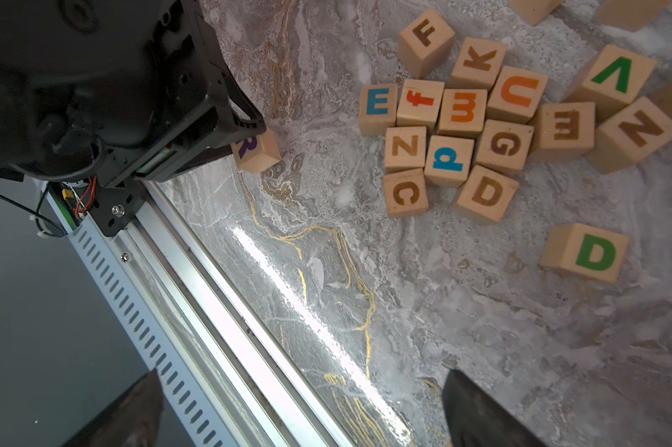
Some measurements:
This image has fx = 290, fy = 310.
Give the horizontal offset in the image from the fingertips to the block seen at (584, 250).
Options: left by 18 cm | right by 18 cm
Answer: right by 18 cm
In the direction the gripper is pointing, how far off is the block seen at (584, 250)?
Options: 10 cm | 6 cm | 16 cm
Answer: 10 cm
